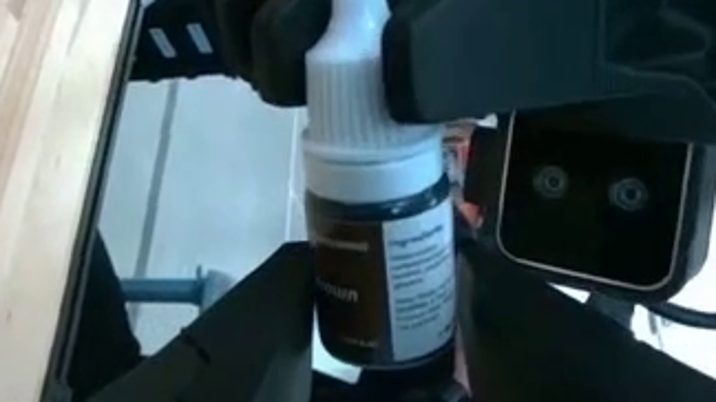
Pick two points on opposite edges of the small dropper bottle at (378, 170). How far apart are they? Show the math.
Real span ≈ 1.6 cm
Edge pixels: (306, 174), (445, 168)
Span in the image = √((445 - 306)² + (174 - 168)²) = 139 px
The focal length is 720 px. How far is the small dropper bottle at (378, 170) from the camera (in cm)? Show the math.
Distance from the camera = focal length · real span / span in the image = 720 · 1.6 / 139 = 8.3 cm
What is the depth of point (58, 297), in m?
0.395
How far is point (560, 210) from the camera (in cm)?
17.4
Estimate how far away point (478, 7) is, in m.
0.080
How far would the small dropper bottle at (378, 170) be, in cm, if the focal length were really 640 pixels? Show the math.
Distance from the camera = focal length · real span / span in the image = 640 · 1.6 / 139 = 7.4 cm
